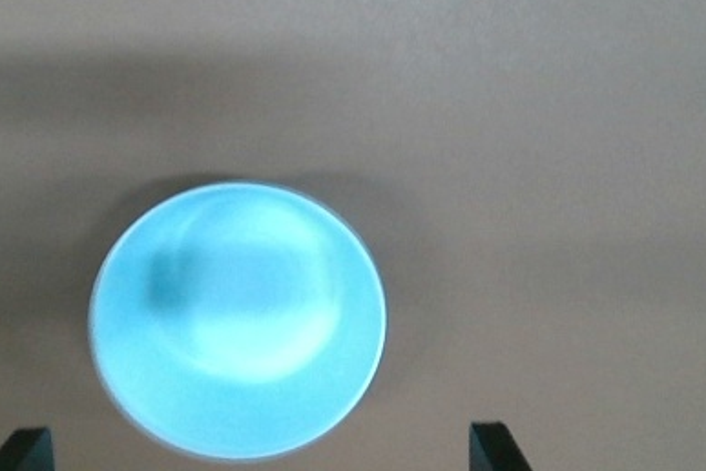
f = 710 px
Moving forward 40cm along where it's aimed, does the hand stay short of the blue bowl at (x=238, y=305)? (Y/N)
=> N
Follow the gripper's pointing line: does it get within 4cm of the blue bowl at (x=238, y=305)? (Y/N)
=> Y
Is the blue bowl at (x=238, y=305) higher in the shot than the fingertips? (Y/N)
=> Y
